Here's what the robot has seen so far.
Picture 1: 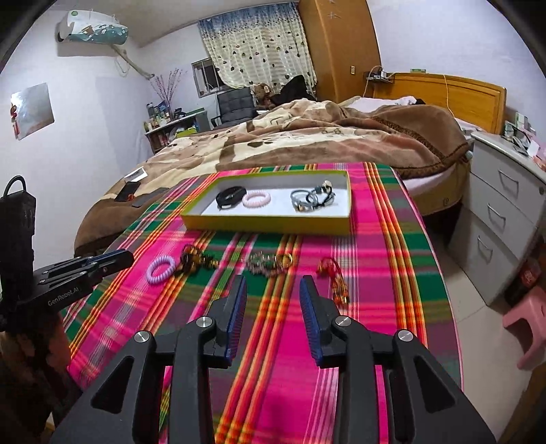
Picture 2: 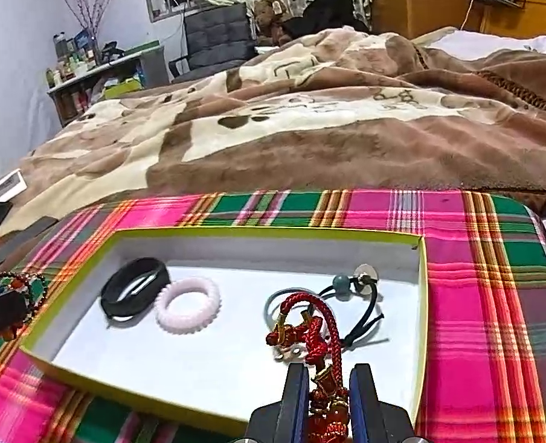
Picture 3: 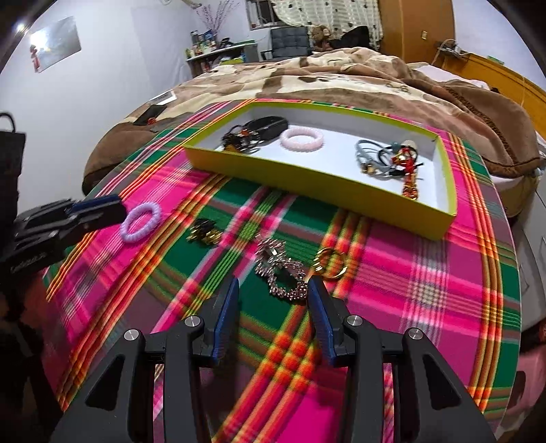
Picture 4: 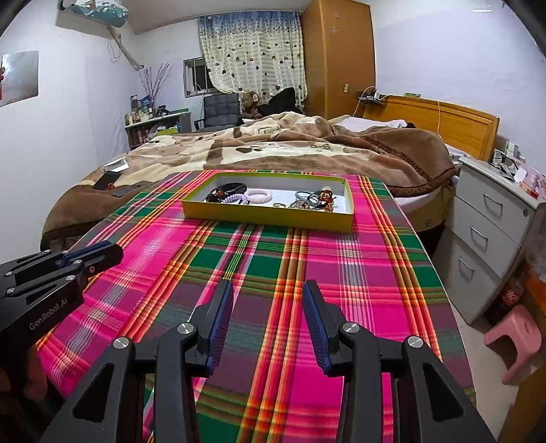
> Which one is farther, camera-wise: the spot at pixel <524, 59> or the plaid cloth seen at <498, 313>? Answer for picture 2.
The spot at pixel <524, 59>.
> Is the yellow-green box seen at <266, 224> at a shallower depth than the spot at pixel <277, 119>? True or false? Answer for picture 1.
True.
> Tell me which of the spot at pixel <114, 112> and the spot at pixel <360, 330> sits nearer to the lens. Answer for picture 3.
The spot at pixel <360, 330>.
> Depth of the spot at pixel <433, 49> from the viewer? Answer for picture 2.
126.9 cm.
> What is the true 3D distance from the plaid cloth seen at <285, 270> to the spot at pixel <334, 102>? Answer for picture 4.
212.3 cm.
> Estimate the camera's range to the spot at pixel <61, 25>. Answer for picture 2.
217.4 cm.
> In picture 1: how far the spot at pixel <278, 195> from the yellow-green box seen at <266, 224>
11.3 cm.
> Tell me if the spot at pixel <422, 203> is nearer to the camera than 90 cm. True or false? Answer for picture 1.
True.
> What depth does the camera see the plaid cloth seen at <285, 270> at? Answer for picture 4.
25.4 cm.
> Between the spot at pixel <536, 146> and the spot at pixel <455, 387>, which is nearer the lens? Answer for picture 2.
The spot at pixel <455, 387>.
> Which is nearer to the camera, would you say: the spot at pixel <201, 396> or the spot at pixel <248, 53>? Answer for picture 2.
The spot at pixel <201, 396>.
